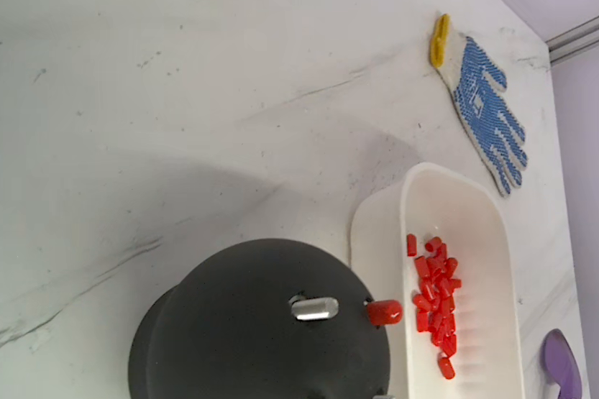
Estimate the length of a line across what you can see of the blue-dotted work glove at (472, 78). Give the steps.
Actual size ≈ 21.9 cm
Edge pixels: (441, 17), (521, 175)
Apparent size = √((521 − 441)² + (175 − 17)²) = 177 px
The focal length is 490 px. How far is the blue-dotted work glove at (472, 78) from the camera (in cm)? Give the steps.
Depth = focal length × actual size ÷ apparent size = 490 × 21.9 ÷ 177 = 60.6 cm
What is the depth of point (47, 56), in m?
0.250
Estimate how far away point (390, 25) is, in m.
0.481
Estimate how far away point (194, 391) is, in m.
0.195
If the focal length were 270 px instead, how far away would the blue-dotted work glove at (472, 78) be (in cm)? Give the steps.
Depth = focal length × actual size ÷ apparent size = 270 × 21.9 ÷ 177 = 33.4 cm
